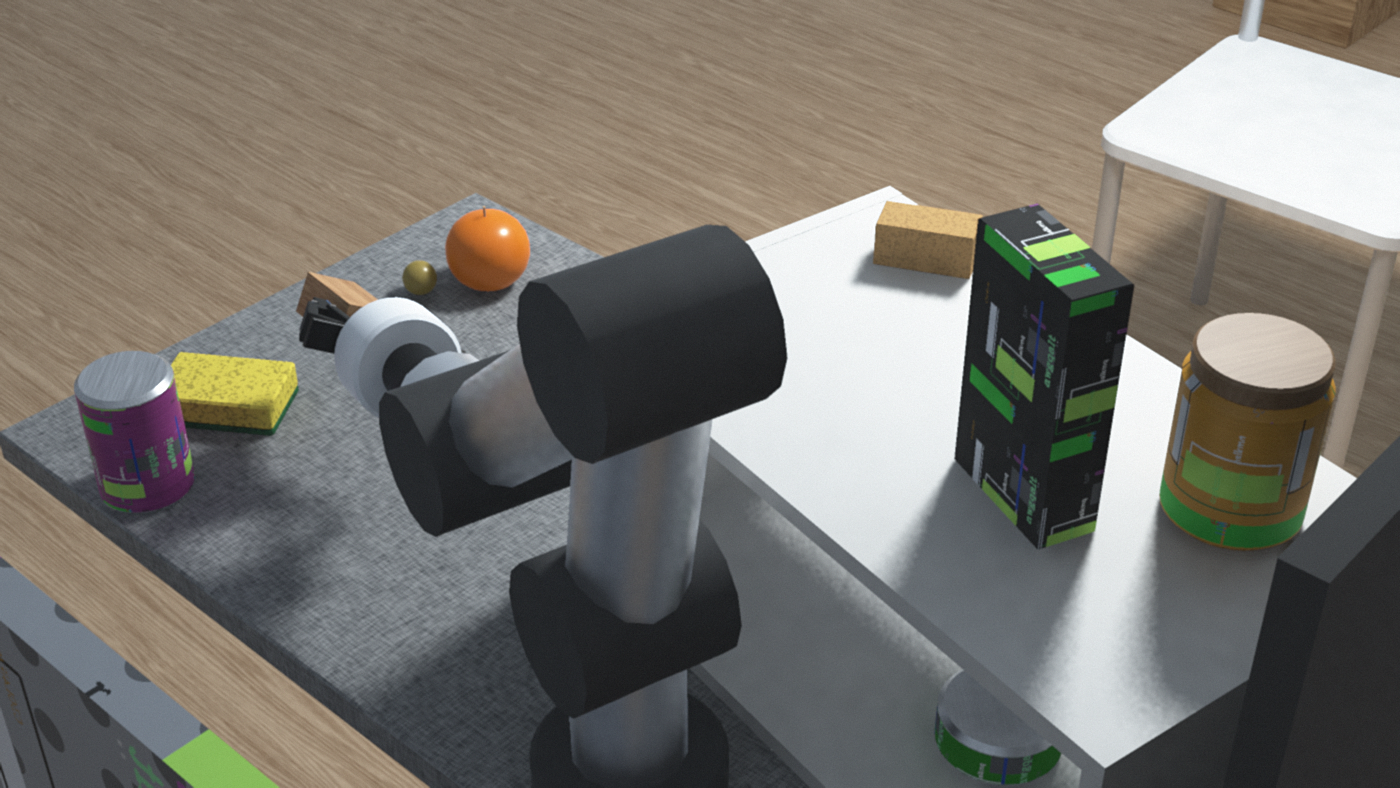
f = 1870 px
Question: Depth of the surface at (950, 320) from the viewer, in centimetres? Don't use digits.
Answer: one hundred twenty-eight centimetres

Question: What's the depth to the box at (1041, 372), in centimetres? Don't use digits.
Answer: one hundred three centimetres

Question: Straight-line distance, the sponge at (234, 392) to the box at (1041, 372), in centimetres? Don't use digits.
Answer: seventy-seven centimetres

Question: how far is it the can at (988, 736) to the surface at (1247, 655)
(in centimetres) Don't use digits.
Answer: twenty-three centimetres

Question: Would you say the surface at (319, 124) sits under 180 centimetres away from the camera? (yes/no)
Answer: no

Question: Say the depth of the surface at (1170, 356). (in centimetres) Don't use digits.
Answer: two hundred eighty-eight centimetres

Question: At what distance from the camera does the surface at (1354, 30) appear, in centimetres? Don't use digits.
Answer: three hundred seventy-three centimetres

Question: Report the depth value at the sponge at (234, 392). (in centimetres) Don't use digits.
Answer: one hundred fifty-four centimetres

